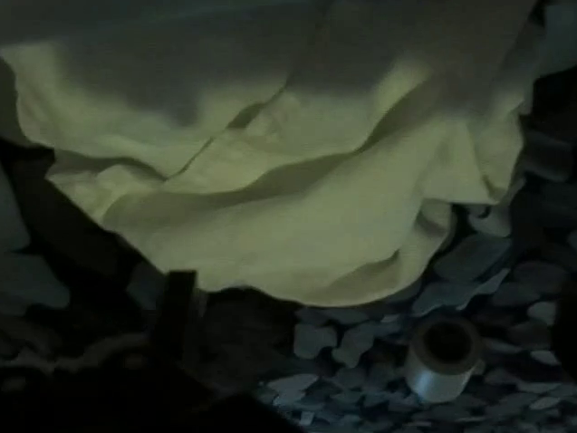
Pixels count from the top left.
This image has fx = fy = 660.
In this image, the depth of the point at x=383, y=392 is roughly 30 in.
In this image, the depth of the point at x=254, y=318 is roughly 22 in.
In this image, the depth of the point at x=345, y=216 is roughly 9 in.
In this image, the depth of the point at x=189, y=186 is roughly 10 in.
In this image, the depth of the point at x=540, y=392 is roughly 30 in.
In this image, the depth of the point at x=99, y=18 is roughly 4 in.
